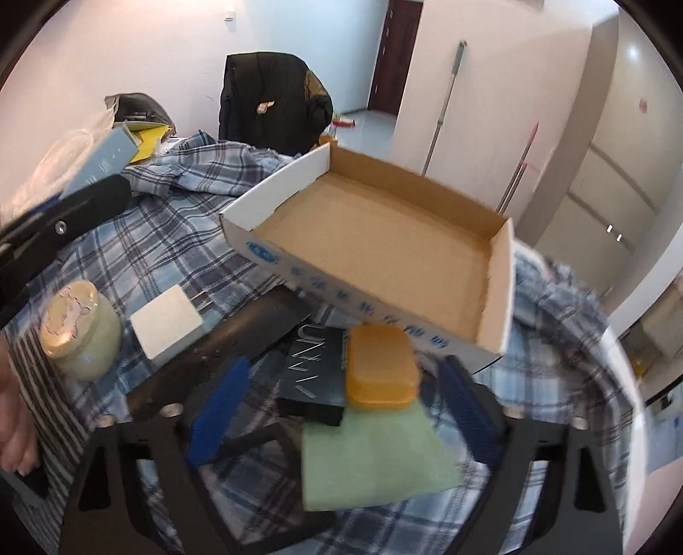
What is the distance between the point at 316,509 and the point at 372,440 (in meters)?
0.05

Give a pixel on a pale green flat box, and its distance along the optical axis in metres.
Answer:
(376, 457), 0.101 metres

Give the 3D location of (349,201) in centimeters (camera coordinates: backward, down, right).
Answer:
(-28.8, -9.4, 1.1)

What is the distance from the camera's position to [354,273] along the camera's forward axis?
225 millimetres

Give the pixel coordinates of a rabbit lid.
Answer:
(77, 329)

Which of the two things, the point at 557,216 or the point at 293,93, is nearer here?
the point at 557,216

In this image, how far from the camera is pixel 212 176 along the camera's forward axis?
28.3 centimetres

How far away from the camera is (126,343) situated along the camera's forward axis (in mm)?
144

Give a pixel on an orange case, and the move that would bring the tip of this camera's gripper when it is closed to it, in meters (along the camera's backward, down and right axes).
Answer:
(380, 363), offset (-0.013, 0.008, 0.022)

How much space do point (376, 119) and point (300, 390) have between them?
4.04m

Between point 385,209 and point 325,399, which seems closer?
point 325,399

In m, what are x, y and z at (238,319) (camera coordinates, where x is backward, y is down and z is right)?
(-0.171, 0.024, -0.070)

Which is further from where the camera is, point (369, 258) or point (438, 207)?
point (438, 207)

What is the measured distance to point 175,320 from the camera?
15.2 centimetres

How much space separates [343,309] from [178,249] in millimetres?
164

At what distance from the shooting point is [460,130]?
1182 mm

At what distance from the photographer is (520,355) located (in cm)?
19.4

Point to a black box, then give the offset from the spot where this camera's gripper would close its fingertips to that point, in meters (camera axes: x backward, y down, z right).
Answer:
(316, 367), offset (-0.008, 0.008, -0.014)

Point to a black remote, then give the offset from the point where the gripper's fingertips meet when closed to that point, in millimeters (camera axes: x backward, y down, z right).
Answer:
(239, 337), offset (-33, -2, -68)

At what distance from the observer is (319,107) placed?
1130 mm

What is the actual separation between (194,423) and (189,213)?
0.838 ft

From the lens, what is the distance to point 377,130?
283.5cm

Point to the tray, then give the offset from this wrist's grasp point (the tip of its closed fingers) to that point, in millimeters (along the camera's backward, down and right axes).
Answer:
[273, 214], offset (-131, -110, -70)
